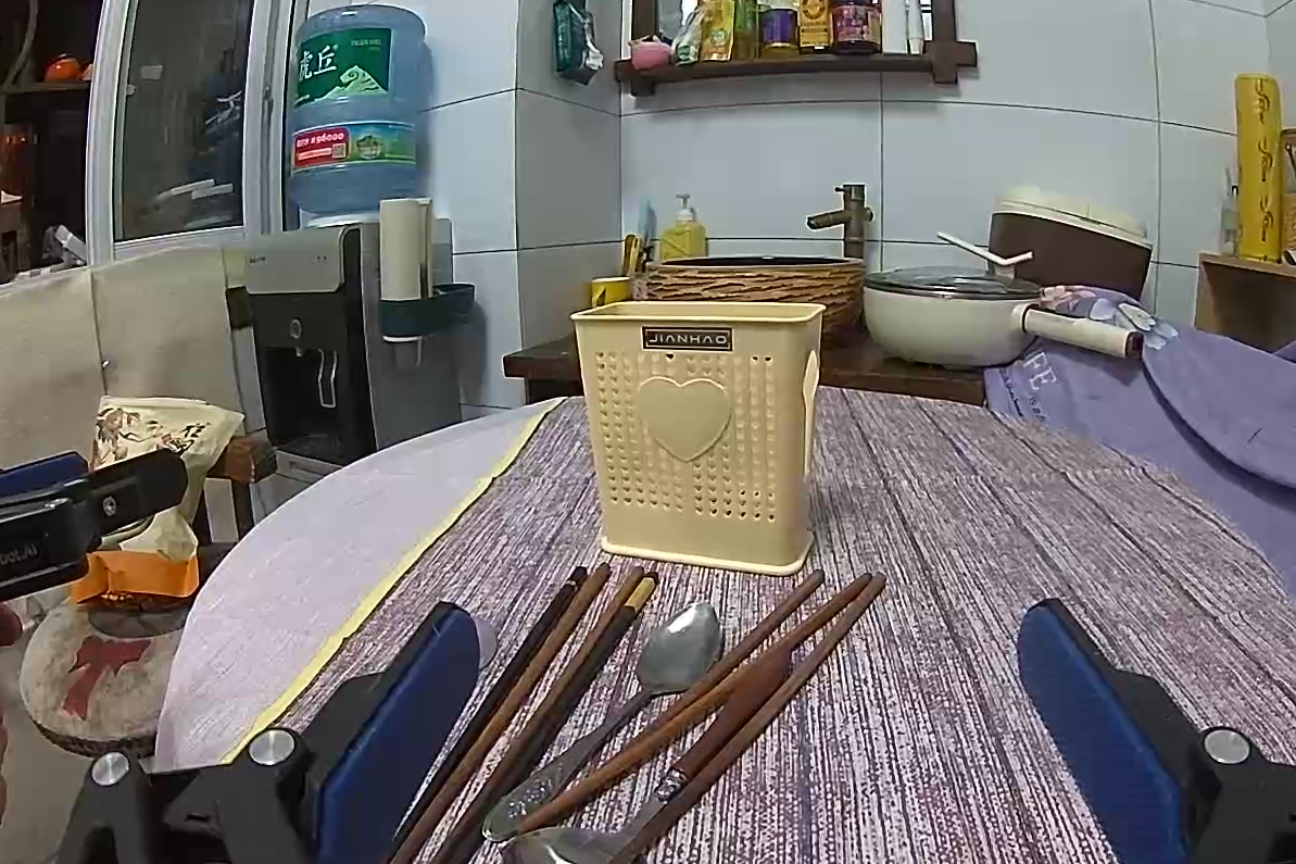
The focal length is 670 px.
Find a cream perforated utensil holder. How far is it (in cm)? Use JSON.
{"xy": [699, 392], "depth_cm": 37.7}
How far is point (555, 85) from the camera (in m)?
1.17
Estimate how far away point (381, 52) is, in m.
0.93
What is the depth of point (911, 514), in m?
0.48
